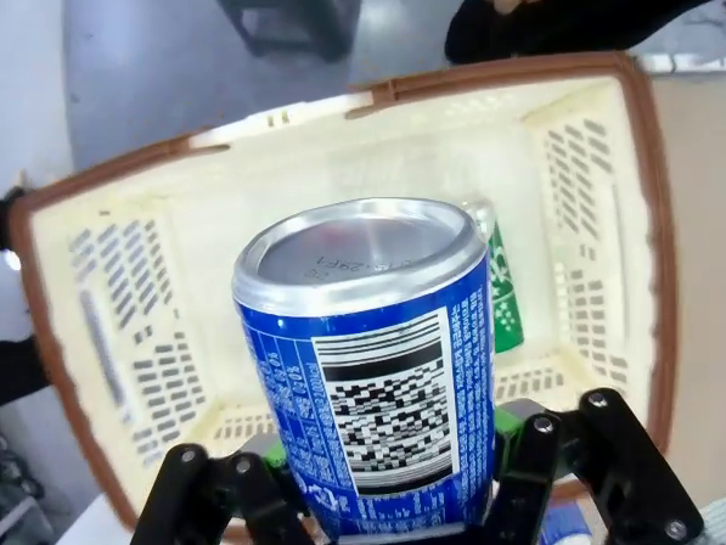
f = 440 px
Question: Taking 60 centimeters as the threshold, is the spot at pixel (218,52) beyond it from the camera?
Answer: Yes

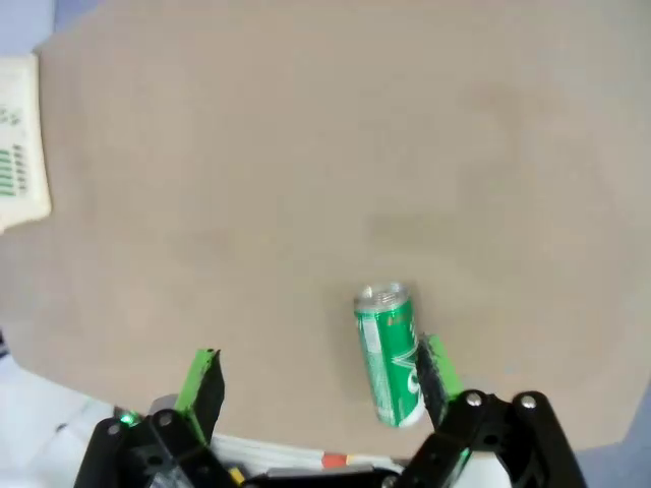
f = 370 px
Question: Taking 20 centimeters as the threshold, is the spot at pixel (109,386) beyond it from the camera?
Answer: Yes

